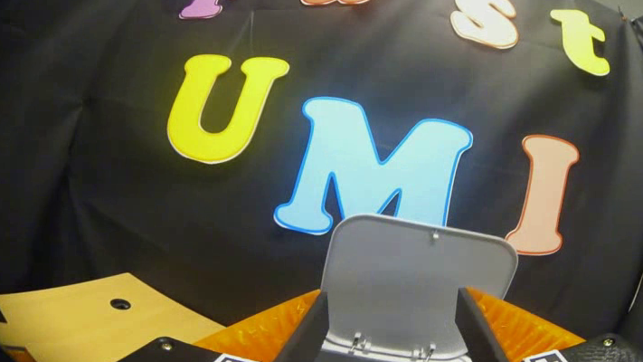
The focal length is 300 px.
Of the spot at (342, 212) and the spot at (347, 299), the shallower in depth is the spot at (347, 299).
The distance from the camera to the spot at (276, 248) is 57 cm.
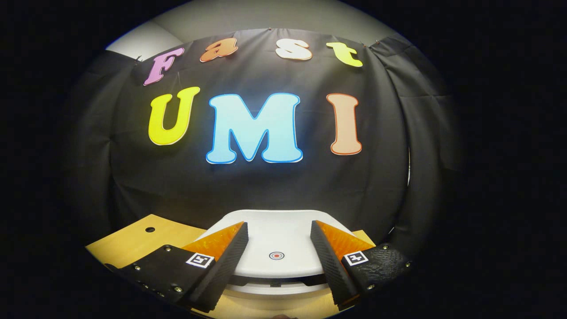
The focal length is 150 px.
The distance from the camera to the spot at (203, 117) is 46 cm.
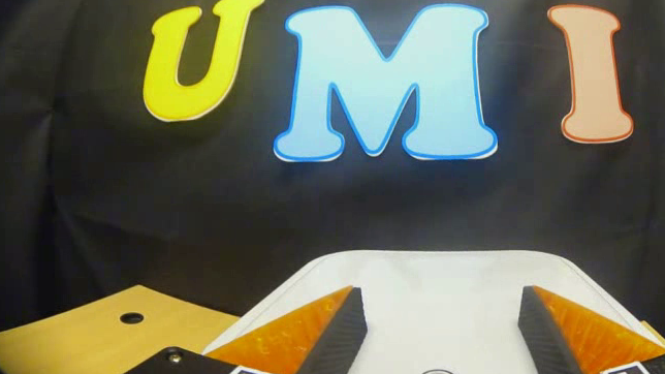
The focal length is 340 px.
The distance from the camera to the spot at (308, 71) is 51 cm.
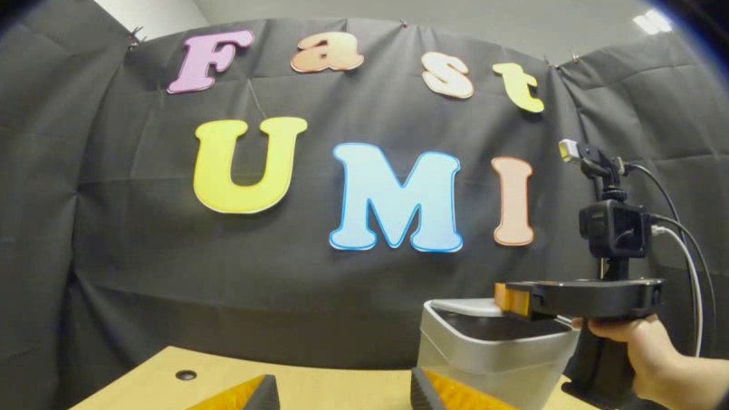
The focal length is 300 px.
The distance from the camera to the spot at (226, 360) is 69 cm.
